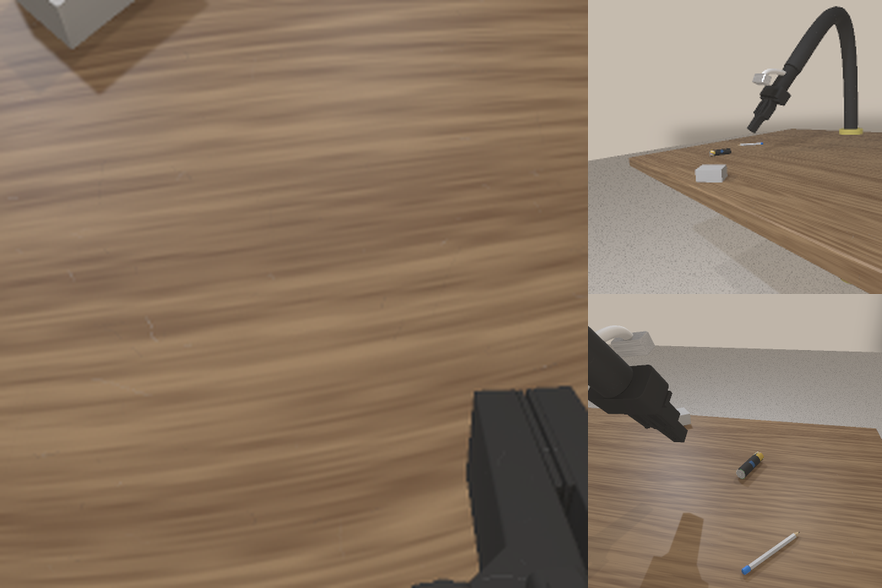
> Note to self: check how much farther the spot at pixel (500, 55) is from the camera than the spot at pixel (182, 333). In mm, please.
36
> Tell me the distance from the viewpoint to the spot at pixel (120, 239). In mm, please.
205
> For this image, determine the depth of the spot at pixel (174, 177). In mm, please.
212
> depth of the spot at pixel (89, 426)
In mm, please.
189
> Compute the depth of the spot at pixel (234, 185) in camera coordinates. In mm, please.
213
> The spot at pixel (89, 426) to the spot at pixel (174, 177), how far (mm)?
86
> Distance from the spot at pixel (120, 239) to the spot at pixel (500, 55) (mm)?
162
